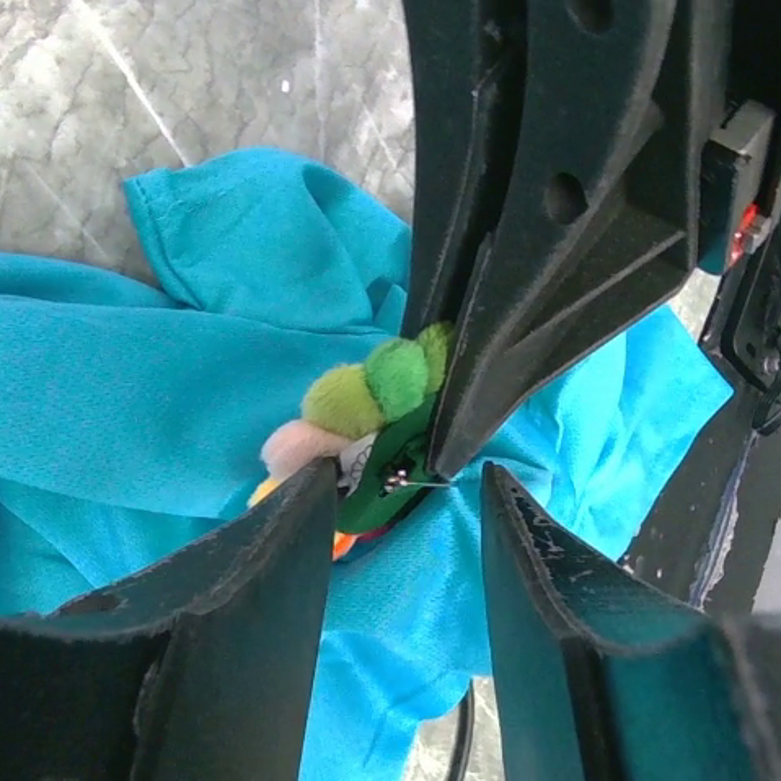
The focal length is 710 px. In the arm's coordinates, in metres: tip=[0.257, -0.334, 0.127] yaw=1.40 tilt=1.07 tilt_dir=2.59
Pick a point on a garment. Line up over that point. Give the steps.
Garment: at (17, 410)
Where the gripper would land: (234, 460)
Gap right in the picture: about -0.068 m
Gap up in the picture: about 0.014 m
Picture right, in the arm's axes = (cos(yaw), sin(yaw)) = (cos(1.40), sin(1.40)) = (0.170, 0.985)
Picture up, in the arm's axes = (-sin(yaw), cos(yaw)) = (-0.985, 0.170)
Move = gap right * picture right + gap up * picture up = -0.068 * (0.170, 0.985) + 0.014 * (-0.985, 0.170) = (-0.025, -0.065) m
New position = tip + move = (0.257, -0.334) + (-0.025, -0.065) = (0.232, -0.399) m
Length of the move = sqrt((-0.025)^2 + (-0.065)^2) = 0.070 m
Already lined up (within 0.02 m)? 0.070 >= 0.02, so no
